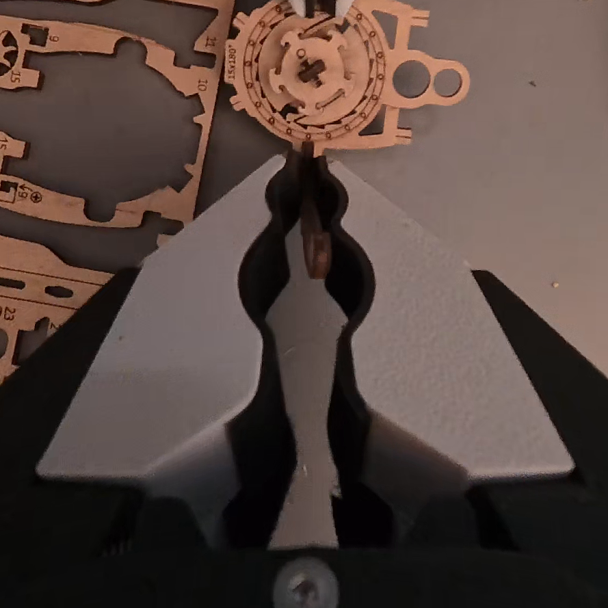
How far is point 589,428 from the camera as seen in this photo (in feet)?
0.237

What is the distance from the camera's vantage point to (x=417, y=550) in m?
0.062

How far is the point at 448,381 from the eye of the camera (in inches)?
3.07

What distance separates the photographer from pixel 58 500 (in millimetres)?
67

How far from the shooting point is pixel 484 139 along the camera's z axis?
0.160m

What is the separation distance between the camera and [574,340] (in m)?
0.168
